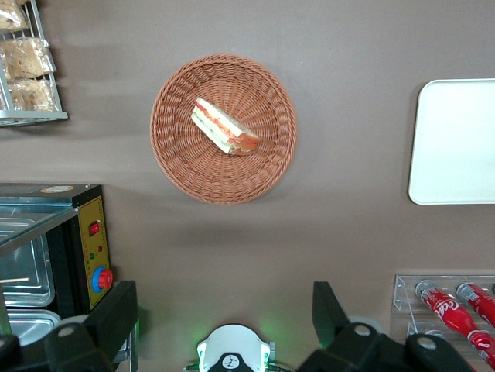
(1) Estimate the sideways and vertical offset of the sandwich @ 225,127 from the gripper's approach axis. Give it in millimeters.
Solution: You'd move 29 mm left and 100 mm up.
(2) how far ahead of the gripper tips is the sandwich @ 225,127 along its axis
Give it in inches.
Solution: 15.6 in along the approach axis.
